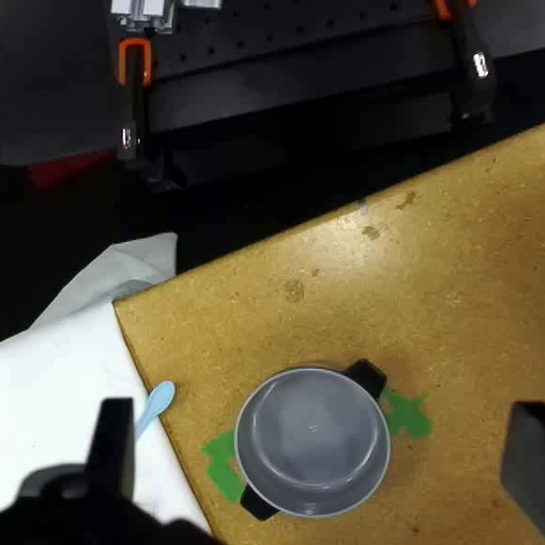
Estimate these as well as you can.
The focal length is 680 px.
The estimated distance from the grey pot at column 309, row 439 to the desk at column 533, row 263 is 23.8 cm.
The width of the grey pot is 13.1 cm.
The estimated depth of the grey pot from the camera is 61.3 cm.
